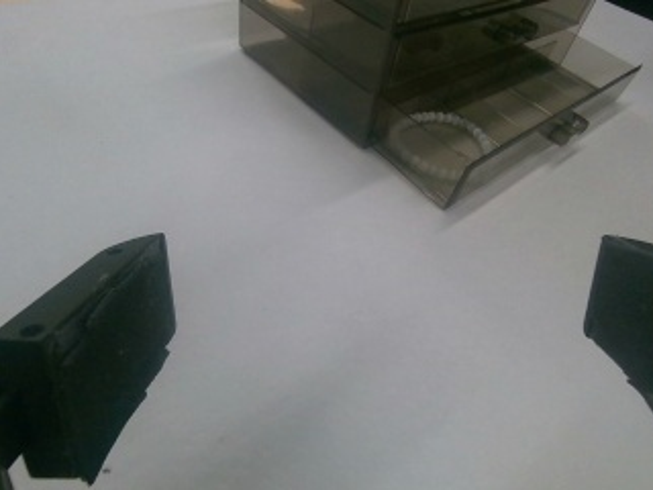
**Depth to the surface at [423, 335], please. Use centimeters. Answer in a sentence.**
In camera coordinates, the surface at [423, 335] has a depth of 18.3 centimeters.

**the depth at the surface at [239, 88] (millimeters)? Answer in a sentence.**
Measured from the camera, the surface at [239, 88] is 284 millimeters away.

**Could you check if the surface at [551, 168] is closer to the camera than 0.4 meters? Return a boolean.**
true

